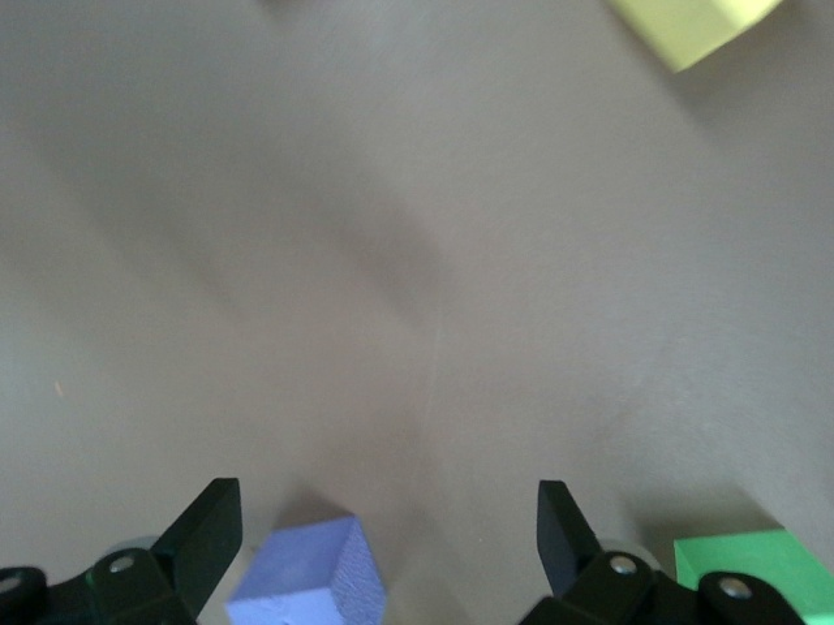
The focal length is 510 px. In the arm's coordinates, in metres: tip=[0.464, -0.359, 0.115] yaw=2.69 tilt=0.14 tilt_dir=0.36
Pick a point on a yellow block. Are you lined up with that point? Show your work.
Yellow block: at (684, 29)
Spot straight below the gripper: (423, 387)
Offset right in the image ≈ 0.114 m
Offset up in the image ≈ 0.168 m
Image right, in the arm's axes = (cos(yaw), sin(yaw)) = (cos(2.69), sin(2.69)) = (-0.900, 0.436)
Image up, in the arm's axes = (-sin(yaw), cos(yaw)) = (-0.436, -0.900)
Move = offset right · image right + offset up · image up = 0.114 · (-0.900, 0.436) + 0.168 · (-0.436, -0.900) = (-0.176, -0.101) m
Target = tip + move = (0.464, -0.359) + (-0.176, -0.101) = (0.288, -0.460) m
Length of the move = √((-0.176)² + (-0.101)²) = 0.203 m
Lined up (within 0.02 m)? 0.203 ≥ 0.02, so no
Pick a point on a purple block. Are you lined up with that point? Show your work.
Purple block: at (314, 576)
Spot straight below the gripper: (423, 387)
Offset right in the image ≈ -0.055 m
Offset up in the image ≈ -0.091 m
Image right, in the arm's axes = (cos(yaw), sin(yaw)) = (cos(2.69), sin(2.69)) = (-0.900, 0.436)
Image up, in the arm's axes = (-sin(yaw), cos(yaw)) = (-0.436, -0.900)
Move = offset right · image right + offset up · image up = -0.055 · (-0.900, 0.436) + (-0.091) · (-0.436, -0.900) = (0.089, 0.058) m
Target = tip + move = (0.464, -0.359) + (0.089, 0.058) = (0.553, -0.301) m
Length of the move = √(0.089² + 0.058²) = 0.106 m
Lined up (within 0.02 m)? 0.106 ≥ 0.02, so no
